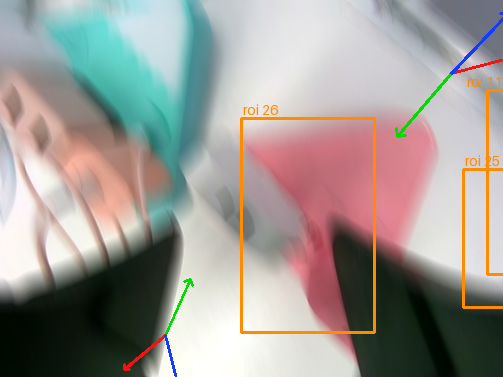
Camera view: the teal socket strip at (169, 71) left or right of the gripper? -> left
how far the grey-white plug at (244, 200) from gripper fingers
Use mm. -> 23
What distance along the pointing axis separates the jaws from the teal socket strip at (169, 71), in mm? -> 77
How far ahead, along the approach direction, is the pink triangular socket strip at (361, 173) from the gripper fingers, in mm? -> 37
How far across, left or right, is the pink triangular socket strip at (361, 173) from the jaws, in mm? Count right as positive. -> +59
